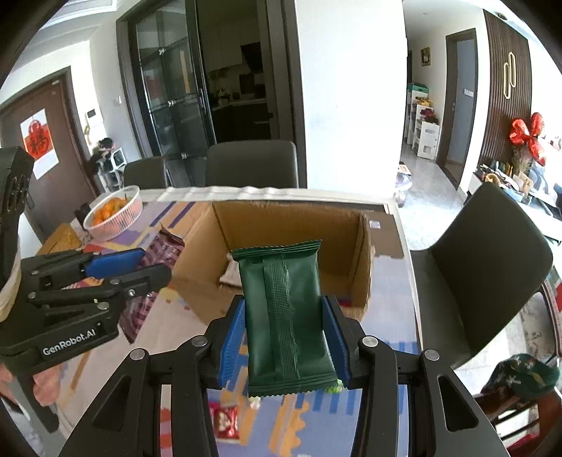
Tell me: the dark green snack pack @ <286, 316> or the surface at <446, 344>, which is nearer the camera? The dark green snack pack @ <286, 316>.
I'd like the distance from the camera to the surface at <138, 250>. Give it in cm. 15.3 cm.
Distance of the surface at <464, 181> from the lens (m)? 1.773 m.
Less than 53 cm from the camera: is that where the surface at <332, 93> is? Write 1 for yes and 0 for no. 0
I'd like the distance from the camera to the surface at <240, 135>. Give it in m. 3.288 m.
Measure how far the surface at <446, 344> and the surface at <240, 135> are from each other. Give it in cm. 373.0 cm.
